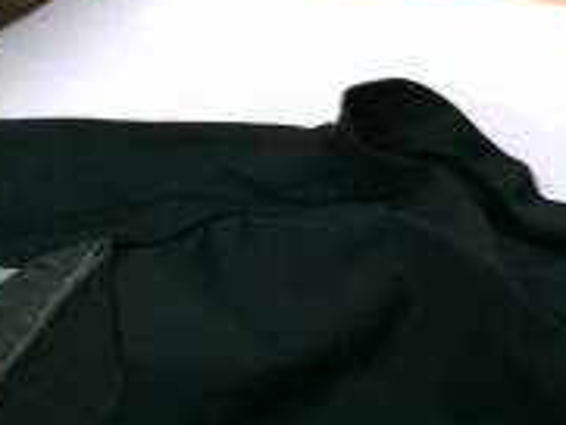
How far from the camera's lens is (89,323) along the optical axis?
88 mm

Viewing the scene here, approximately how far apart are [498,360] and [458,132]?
0.103 meters

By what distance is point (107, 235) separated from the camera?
0.804 feet

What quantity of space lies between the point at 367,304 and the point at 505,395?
0.046m

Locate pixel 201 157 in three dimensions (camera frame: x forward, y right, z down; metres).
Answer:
(0.286, -0.033, -0.023)

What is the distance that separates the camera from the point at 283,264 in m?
0.215

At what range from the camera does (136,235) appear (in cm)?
24.1

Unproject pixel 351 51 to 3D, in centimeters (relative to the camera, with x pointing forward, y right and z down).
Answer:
(34.8, 3.5, -8.2)

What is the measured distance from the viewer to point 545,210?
244 mm

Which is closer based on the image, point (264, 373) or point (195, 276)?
point (264, 373)

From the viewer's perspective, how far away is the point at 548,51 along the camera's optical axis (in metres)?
0.332

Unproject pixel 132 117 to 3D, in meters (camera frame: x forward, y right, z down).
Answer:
(0.322, -0.070, -0.044)

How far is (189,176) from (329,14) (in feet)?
0.498

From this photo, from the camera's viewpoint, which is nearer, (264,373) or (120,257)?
(264,373)

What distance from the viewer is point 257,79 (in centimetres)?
33.6

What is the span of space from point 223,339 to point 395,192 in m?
0.086

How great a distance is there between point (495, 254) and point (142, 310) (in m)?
0.111

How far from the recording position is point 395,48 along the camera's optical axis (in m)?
0.346

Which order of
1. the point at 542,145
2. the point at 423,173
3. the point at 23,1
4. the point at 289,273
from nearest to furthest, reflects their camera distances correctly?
the point at 289,273
the point at 423,173
the point at 542,145
the point at 23,1

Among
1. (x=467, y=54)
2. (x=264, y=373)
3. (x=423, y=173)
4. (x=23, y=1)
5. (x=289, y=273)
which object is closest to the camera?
(x=264, y=373)

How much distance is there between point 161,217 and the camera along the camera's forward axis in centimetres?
25.2

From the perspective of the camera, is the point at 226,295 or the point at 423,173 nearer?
the point at 226,295
